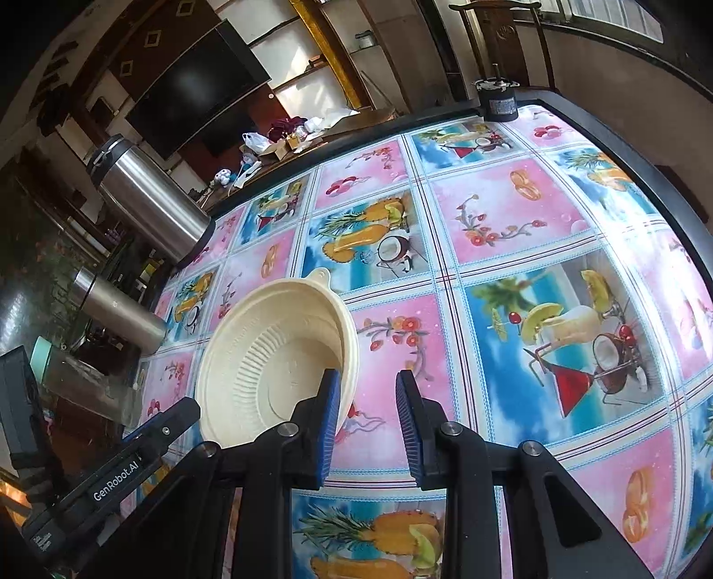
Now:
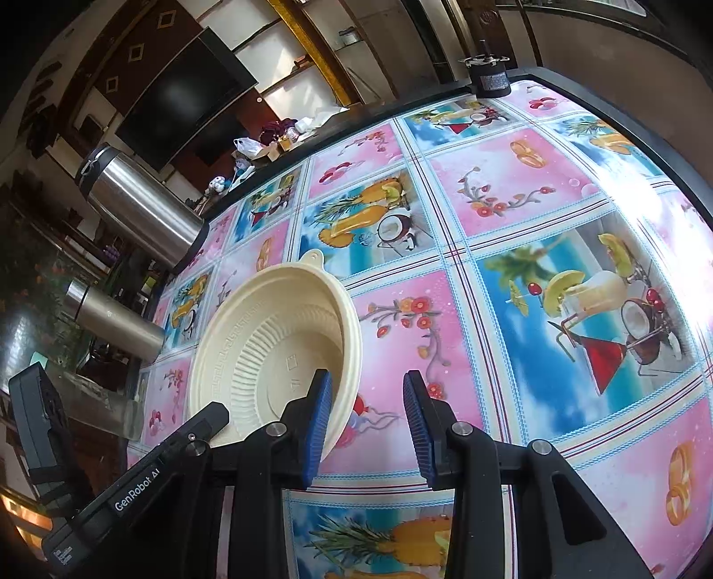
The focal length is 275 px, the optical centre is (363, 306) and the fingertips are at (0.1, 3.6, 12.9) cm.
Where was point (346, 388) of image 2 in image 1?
[344, 393]
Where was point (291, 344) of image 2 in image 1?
[293, 349]
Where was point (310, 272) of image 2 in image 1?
[316, 289]
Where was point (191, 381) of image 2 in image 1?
[199, 377]
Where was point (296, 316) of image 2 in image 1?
[299, 324]
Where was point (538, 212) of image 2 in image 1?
[527, 244]
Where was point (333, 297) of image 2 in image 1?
[336, 312]
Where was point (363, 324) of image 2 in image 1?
[359, 337]
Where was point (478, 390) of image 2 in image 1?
[455, 404]
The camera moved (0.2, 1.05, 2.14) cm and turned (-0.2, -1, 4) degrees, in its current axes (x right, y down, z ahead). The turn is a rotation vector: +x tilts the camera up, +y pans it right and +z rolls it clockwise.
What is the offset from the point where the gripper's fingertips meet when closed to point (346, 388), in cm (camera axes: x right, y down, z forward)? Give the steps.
Match in image 1: (344, 393)
Lens distortion: small
Corrected for the turn = (344, 393) rotated by (0.2, 1, -4) degrees = (355, 393)
Parallax in x = 355 - 346 = 9 px, too small to triangulate
Depth by eye: about 10.8 cm
Right of the camera = (x - centre x) * depth / focal length = (346 - 363) * 10.8 / 275 = -0.7 cm
Down from the camera = (y - centre y) * depth / focal length = (388 - 306) * 10.8 / 275 = 3.2 cm
From the fingertips = (right, down, depth) - fingertips = (-0.7, 3.2, 10.8) - (0.1, 3.6, 12.9) = (-0.8, -0.4, -2.1) cm
Between the fingers? yes
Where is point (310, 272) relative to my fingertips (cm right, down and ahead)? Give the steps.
Match in image 1: (316, 289)
Lens distortion: small
Corrected for the turn = (316, 289) rotated by (0.2, 1, -4) degrees = (320, 291)
Parallax in y = 291 - 272 = 19 px
Pixels from centre = 291 - 306 = -15 px
Depth = (focal length * move down - pixels from centre * move ahead) / parallax = (275 * 1.05 - (-15) * 2.14) / 19 = (288.75 - (-32.1)) / 19 = 320.85 / 19 = 16.9 cm
Right of the camera = (x - centre x) * depth / focal length = (310 - 363) * 16.9 / 275 = -3.3 cm
Down from the camera = (y - centre y) * depth / focal length = (272 - 306) * 16.9 / 275 = -2.1 cm
From the fingertips = (right, down, depth) - fingertips = (-3.3, -2.1, 16.9) - (0.1, 3.6, 12.9) = (-3.4, -5.7, 4.0) cm
Between the fingers? no
